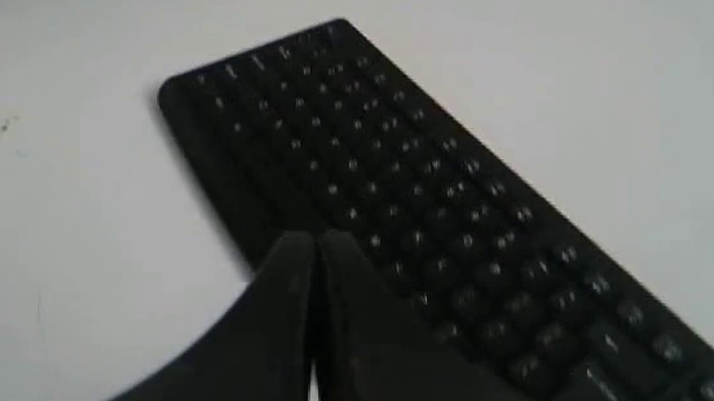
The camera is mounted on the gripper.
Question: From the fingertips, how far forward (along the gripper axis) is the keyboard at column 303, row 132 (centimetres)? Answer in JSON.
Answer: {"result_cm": 23.5}

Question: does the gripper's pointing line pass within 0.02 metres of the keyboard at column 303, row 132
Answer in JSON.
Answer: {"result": false}

